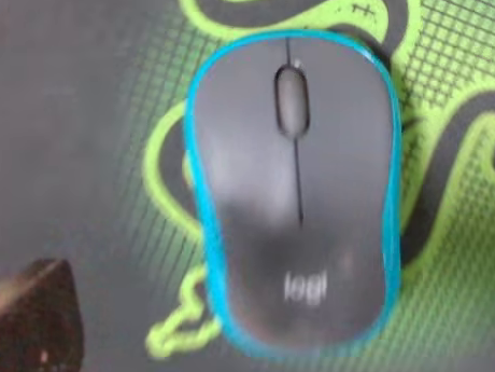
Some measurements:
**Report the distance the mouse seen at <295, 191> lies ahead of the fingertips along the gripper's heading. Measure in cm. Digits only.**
4.2

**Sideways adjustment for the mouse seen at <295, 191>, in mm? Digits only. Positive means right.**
-11

